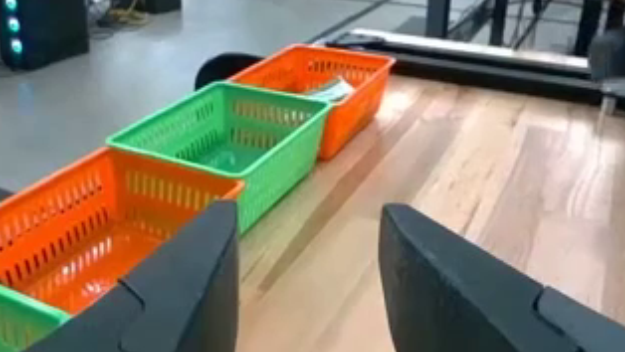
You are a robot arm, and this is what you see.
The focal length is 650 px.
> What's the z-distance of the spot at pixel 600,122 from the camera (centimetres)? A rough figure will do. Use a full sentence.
The spot at pixel 600,122 appears at a camera distance of 66 centimetres.
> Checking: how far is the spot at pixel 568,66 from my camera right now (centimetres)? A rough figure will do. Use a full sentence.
The spot at pixel 568,66 appears at a camera distance of 77 centimetres.
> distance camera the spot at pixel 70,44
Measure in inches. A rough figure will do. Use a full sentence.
Seen from the camera, the spot at pixel 70,44 lies at a depth of 134 inches.
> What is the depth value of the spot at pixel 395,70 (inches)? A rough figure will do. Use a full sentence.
The camera sees the spot at pixel 395,70 at a depth of 31 inches.
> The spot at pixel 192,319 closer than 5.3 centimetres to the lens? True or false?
False.
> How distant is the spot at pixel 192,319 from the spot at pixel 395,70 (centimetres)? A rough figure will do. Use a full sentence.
The actual distance between the spot at pixel 395,70 and the spot at pixel 192,319 is close to 74 centimetres.
